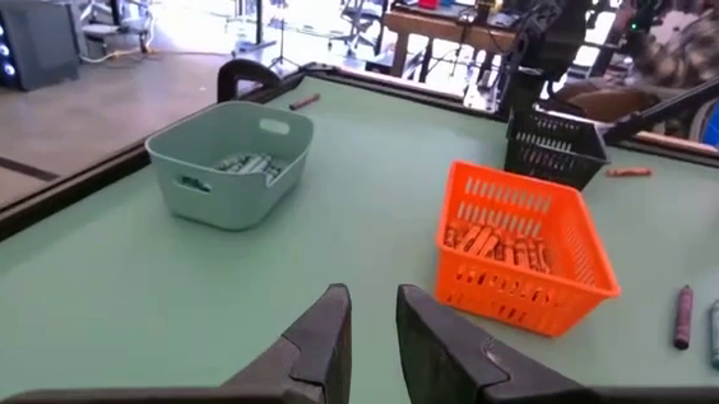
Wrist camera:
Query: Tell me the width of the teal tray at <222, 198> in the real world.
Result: 13.8 centimetres
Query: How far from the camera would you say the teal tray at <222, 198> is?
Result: 32.3 centimetres
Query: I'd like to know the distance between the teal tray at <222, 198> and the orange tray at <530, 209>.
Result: 27.8 centimetres
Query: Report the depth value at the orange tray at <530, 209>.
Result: 38.4 centimetres
